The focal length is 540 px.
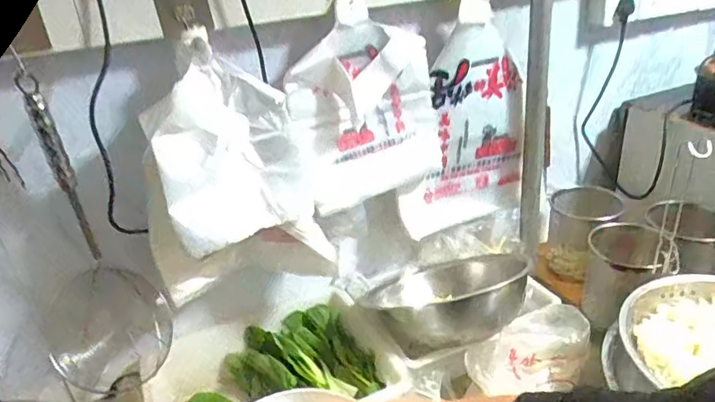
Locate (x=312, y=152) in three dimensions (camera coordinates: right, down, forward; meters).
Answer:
(-0.064, -0.070, 0.771)

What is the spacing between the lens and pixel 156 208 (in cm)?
67.6

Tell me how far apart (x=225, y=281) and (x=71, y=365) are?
0.244 m

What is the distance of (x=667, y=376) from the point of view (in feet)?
2.293

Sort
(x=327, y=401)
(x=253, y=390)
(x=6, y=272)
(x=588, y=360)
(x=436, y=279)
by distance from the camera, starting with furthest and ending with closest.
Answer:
1. (x=436, y=279)
2. (x=253, y=390)
3. (x=588, y=360)
4. (x=6, y=272)
5. (x=327, y=401)

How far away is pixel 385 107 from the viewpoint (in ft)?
2.677

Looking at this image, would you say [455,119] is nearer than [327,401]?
No

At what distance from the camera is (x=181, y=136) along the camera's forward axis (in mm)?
655

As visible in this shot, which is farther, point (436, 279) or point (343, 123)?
point (436, 279)

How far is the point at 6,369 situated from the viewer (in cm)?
79.4

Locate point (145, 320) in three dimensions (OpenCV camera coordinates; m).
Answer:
(-0.316, 0.179, 0.805)

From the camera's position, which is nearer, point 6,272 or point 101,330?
point 6,272

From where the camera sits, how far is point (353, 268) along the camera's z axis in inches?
41.80

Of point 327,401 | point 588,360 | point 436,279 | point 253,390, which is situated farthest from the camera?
point 436,279

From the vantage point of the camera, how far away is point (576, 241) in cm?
110.4

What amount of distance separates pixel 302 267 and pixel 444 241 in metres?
0.288

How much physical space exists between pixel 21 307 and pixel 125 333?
0.475ft

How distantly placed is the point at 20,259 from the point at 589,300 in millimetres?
983

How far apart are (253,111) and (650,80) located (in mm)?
790

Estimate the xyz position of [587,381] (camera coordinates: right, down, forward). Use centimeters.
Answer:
(35.4, 27.8, 82.9)

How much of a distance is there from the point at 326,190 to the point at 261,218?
11.4cm

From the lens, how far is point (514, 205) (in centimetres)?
103.2

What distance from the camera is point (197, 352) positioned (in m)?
0.908
